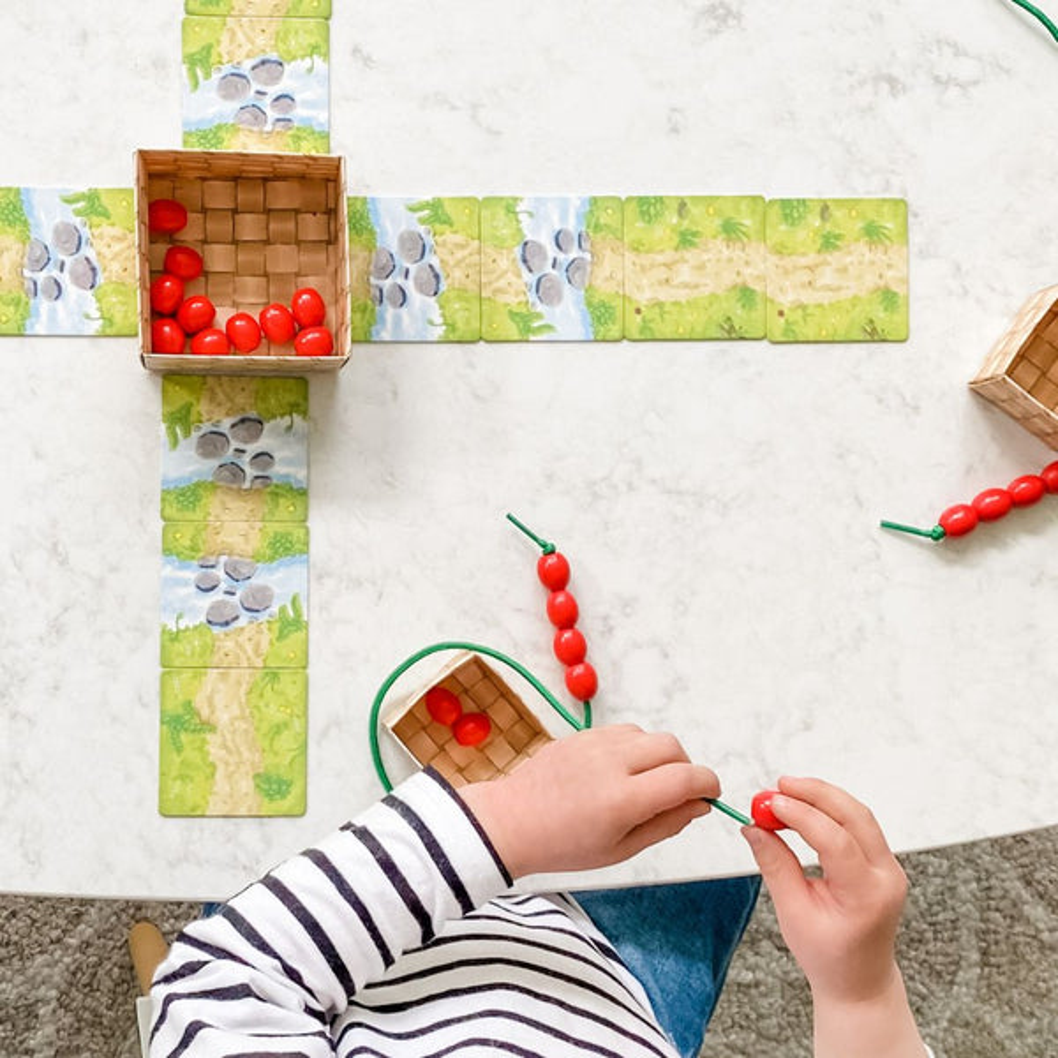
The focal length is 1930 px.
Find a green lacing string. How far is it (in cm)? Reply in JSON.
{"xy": [475, 651], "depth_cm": 83.4}
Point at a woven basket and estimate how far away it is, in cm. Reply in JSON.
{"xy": [249, 245], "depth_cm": 83.6}
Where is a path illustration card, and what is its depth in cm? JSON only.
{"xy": [235, 448], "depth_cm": 83.2}
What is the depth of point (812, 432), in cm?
85.6
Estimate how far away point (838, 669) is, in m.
0.851
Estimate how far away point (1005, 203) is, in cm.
86.3
